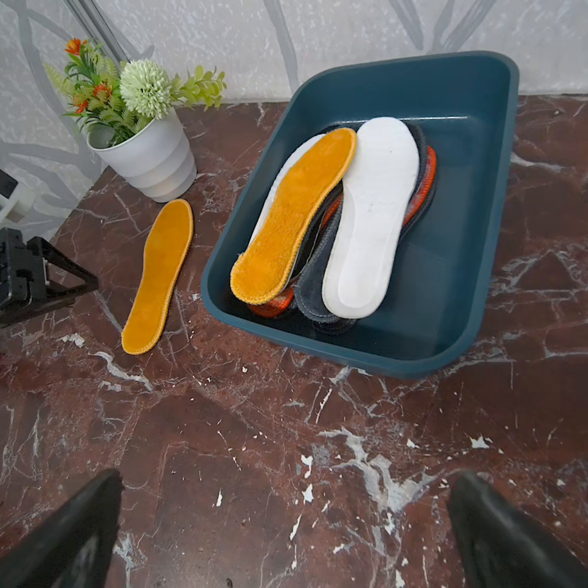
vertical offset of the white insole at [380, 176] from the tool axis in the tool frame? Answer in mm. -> 38 mm up.
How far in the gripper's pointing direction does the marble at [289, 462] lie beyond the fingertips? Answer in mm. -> ~141 mm.
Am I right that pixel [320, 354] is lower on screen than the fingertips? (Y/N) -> N.
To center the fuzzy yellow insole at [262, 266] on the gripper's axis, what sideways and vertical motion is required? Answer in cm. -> 2.2 cm to the left, then 3.4 cm down.
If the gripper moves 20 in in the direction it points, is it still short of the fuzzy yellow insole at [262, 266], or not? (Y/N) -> N.
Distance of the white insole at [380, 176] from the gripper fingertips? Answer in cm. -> ~31.9 cm.
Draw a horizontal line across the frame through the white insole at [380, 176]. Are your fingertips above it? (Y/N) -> N.
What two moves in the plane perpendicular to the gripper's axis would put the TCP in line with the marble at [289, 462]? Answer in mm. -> 4 mm to the right, then 168 mm down.
